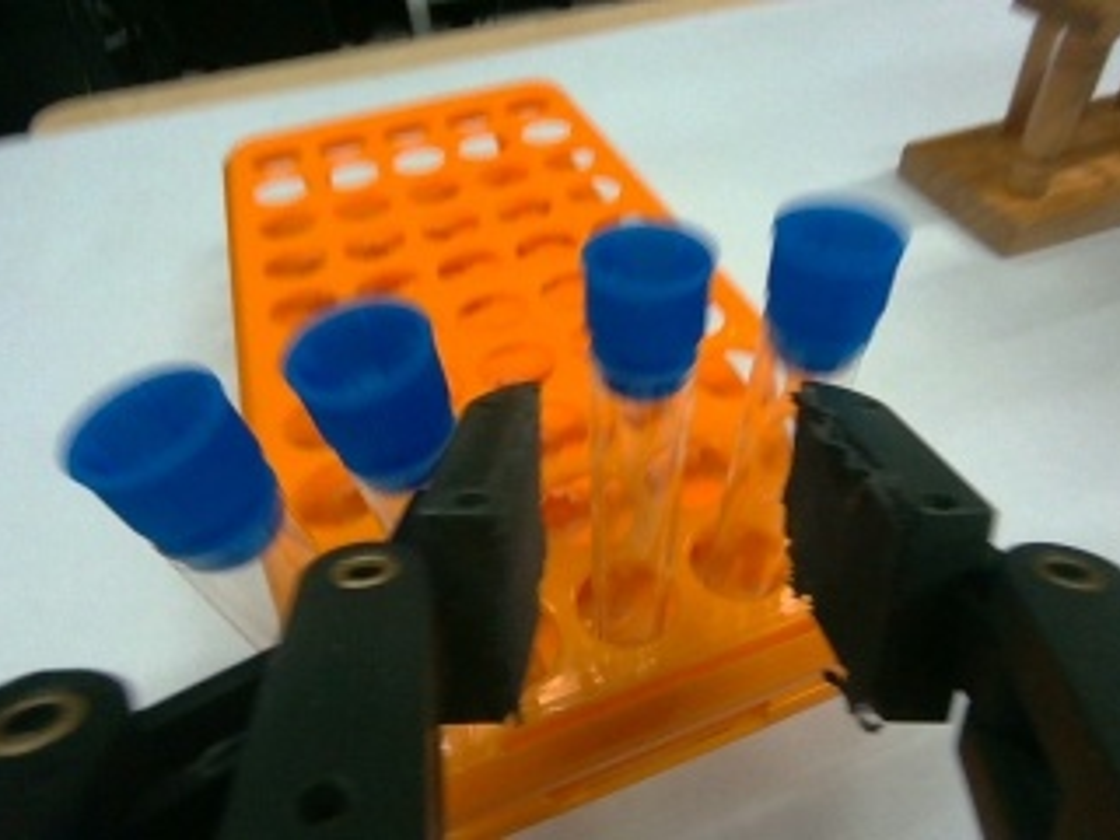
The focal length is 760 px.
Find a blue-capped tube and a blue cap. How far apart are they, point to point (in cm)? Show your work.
Blue-capped tube: pixel (645, 260), depth ≈ 8.8 cm
Blue cap: pixel (159, 425), depth ≈ 7.9 cm
Difference in the image plane ≈ 5.5 cm
Depth difference = 8.8 - 7.9 = 0.9 cm
Total distance = sqrt(difference in the image plane^2 + depth difference^2) = sqrt(5.5^2 + 0.9^2) = 5.6 cm
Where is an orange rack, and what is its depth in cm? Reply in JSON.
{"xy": [432, 201], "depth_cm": 24.5}
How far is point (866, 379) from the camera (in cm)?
24.2
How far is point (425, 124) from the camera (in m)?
0.273
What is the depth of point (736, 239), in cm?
29.7
